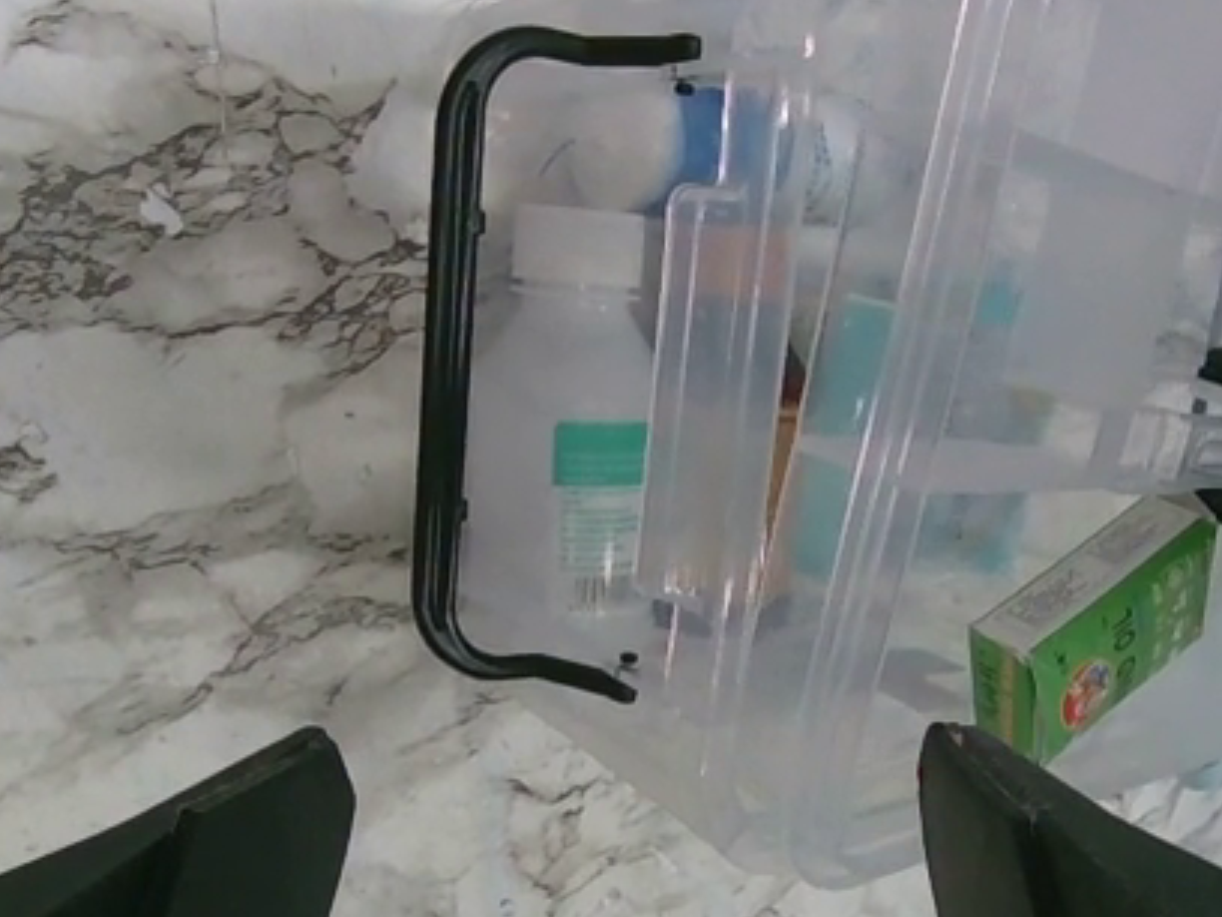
Sweeping sideways from the photo's centre, which direction gets you to the edge without ever passing the green box seen at 1091,624, left or right?

Left.

For the shortest reach from an image edge to the green box seen at 1091,624, should the arm enter from the right or left edge?

Right.

